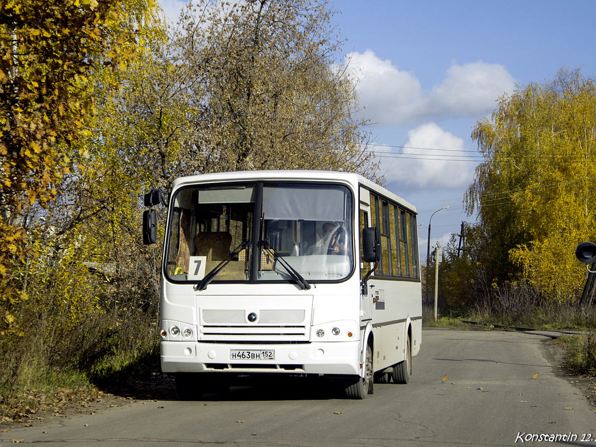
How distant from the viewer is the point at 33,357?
37.7ft

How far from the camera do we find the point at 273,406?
422 inches

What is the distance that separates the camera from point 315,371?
1046cm

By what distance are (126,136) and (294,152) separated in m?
4.96

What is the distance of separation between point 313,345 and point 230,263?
1570mm

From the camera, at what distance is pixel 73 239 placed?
15863 mm

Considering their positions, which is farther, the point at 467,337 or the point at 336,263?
the point at 467,337

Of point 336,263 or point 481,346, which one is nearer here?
point 336,263

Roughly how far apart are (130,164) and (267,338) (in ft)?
37.3

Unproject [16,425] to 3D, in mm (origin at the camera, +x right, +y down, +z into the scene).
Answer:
(-3107, 2230, 9059)

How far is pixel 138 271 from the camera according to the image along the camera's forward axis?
19.8m

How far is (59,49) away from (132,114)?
10.9m

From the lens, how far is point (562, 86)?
60.2 meters

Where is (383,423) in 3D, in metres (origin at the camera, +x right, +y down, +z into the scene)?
(0.94, 2.20, 8.99)

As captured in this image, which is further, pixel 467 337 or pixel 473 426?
pixel 467 337

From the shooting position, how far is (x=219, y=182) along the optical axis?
11.4 metres

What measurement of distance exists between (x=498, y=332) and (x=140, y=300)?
72.9ft

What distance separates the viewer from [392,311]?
13.2 m

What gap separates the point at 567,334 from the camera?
32.3 metres

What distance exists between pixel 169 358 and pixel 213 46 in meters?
14.4

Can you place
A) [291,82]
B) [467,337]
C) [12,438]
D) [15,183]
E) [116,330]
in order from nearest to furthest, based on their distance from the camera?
[12,438] < [15,183] < [116,330] < [291,82] < [467,337]

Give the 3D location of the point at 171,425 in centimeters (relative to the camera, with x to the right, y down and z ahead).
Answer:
(-136, 218, 888)

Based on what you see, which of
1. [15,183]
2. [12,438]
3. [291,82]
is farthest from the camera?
[291,82]
